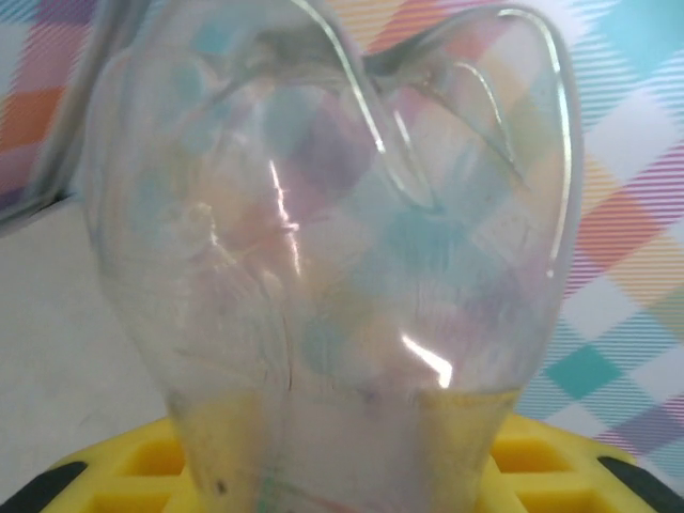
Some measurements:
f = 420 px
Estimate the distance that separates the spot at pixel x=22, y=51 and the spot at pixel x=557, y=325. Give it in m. 0.756 metres
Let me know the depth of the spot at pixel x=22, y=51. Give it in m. 0.429 metres
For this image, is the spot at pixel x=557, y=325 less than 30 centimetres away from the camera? no
